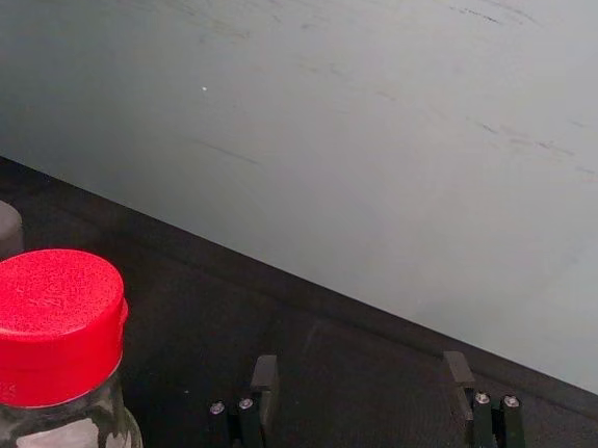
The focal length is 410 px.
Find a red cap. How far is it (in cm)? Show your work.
Position in the image: (63, 306)
Endpoints: (63, 249), (63, 401)
Size in the image = 401 − 249 = 152 px
Physical size ≈ 3.4 cm
Distance from the camera = focal length × physical size / size in the image = 410 × 3.4 / 152 = 9.2 cm
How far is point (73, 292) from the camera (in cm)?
9.0
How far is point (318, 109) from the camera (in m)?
0.623
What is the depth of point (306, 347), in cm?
31.9
